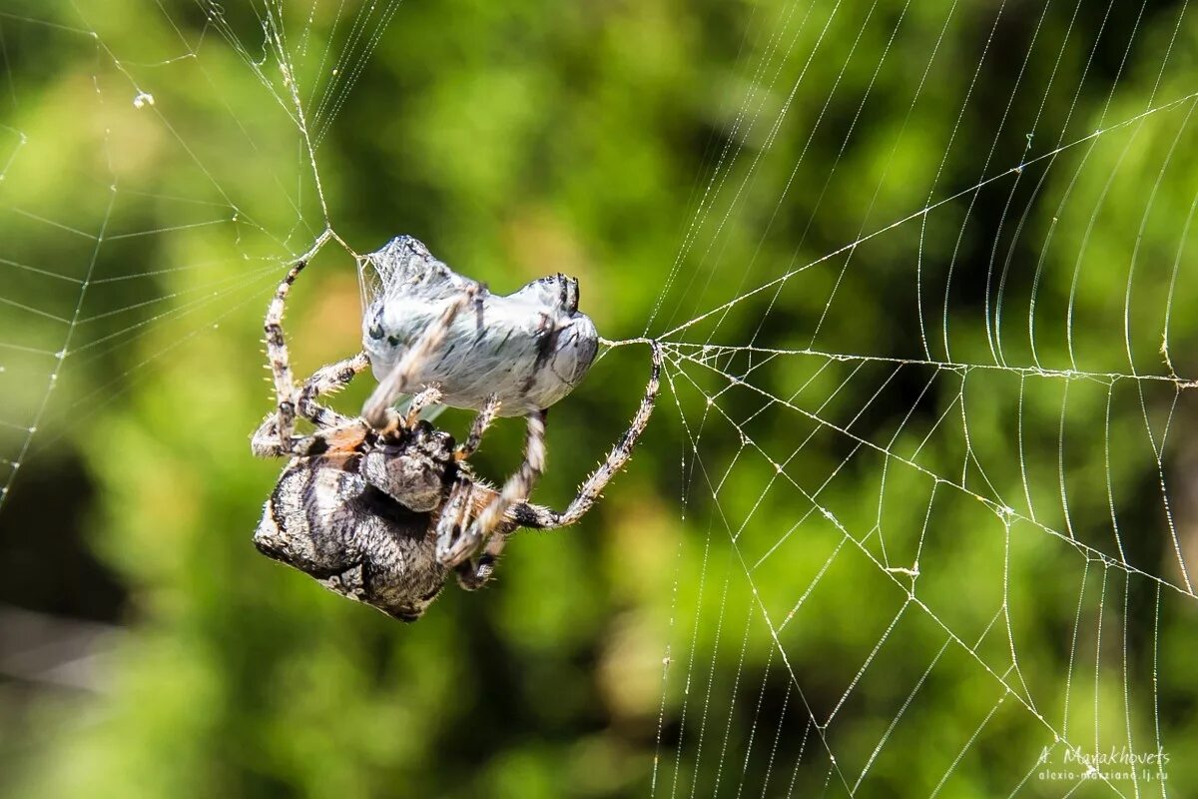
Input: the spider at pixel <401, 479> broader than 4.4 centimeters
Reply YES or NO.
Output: NO
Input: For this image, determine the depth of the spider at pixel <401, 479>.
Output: About 9.3 centimeters from the camera.
